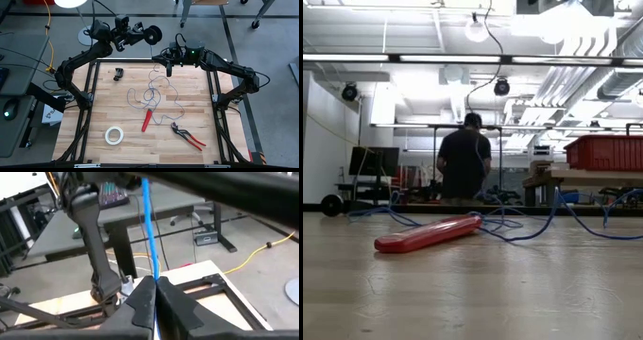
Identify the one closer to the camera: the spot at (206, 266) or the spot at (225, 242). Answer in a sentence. In the comparison between the spot at (206, 266) and the spot at (225, 242), the closer to the camera is the spot at (206, 266).
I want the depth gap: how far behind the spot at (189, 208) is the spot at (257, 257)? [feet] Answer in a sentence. The camera's distance to the spot at (257, 257) is greater than its distance to the spot at (189, 208) by 4 feet.
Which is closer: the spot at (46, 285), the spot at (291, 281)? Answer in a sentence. From the camera's viewpoint, the closer of the spot at (46, 285) and the spot at (291, 281) is the spot at (291, 281).
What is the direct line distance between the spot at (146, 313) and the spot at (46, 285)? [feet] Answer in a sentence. Taking depth into account, the spot at (146, 313) and the spot at (46, 285) are 8 feet apart.
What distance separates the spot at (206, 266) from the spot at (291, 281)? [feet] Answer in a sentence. As the crow flies, the spot at (206, 266) to the spot at (291, 281) is 4 feet.
